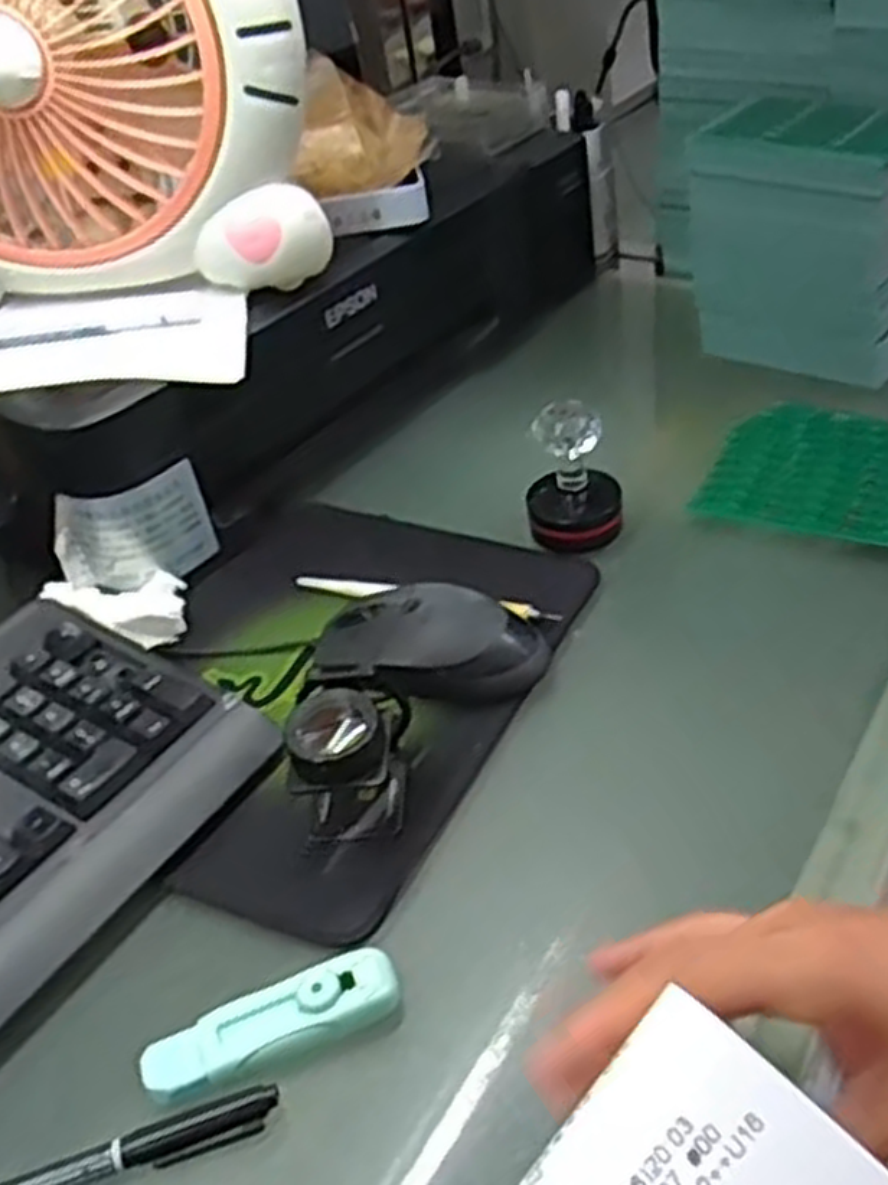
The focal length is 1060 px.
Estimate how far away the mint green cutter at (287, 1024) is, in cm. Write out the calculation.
Opposite edges: (139, 1077), (398, 974)
Actual size parallel to the image plane ≈ 9.8 cm
Size in the image = √((398 - 139)² + (1077 - 974)²) = 279 px
Distance from the camera = focal length · actual size / size in the image = 1060 · 9.8 / 279 = 37.2 cm
